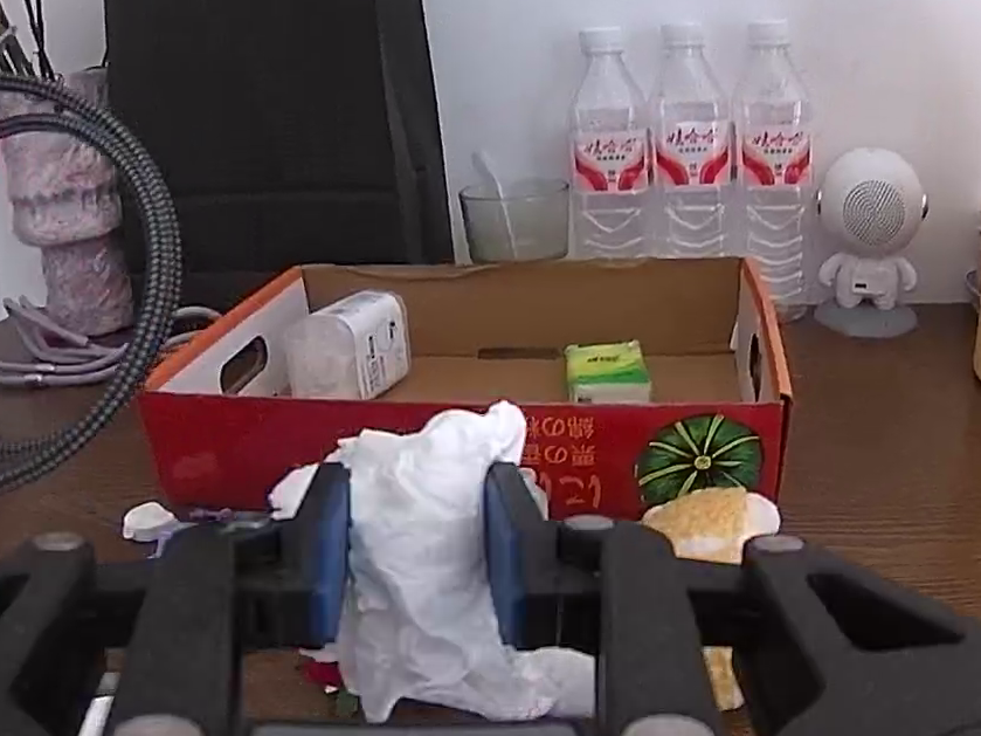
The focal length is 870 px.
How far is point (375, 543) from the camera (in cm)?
12.5
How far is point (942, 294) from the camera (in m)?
0.631
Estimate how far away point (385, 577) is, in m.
0.125
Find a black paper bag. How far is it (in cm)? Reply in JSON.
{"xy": [263, 91], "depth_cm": 64.5}
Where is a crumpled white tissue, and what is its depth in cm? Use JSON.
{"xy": [427, 548], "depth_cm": 12.4}
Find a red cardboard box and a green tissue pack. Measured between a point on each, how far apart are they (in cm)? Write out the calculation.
Red cardboard box: at (239, 447), depth ≈ 44.0 cm
Green tissue pack: at (608, 372), depth ≈ 53.2 cm
Gap across the image ≈ 21.3 cm
Depth gap = 53.2 - 44.0 = 9.2 cm
Total distance = √(gap across the image² + depth gap²) = √(21.3² + 9.2²) = 23.2 cm
